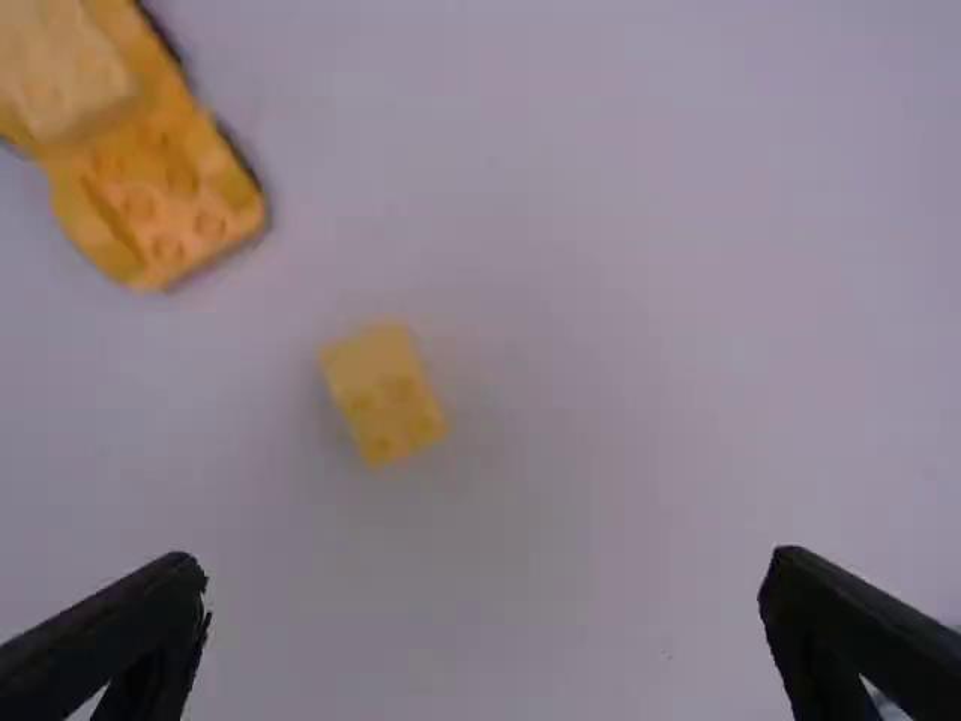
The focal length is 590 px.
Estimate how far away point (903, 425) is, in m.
0.280
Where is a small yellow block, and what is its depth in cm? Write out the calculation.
Pixel: (371, 368)
Edges: (359, 335), (408, 453)
Size in the image = √((408 − 359)² + (453 − 335)²) = 128 px
Physical size ≈ 4.7 cm
Depth = focal length × physical size / size in the image = 590 × 4.7 / 128 = 21.7 cm
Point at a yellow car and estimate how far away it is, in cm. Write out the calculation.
Pixel: (155, 196)
Edges: (47, 171), (184, 81)
Size in the image = √((184 − 47)² + (171 − 81)²) = 164 px
Physical size ≈ 5.1 cm
Depth = focal length × physical size / size in the image = 590 × 5.1 / 164 = 18.3 cm
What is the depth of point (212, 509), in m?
0.222
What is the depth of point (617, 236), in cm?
24.3
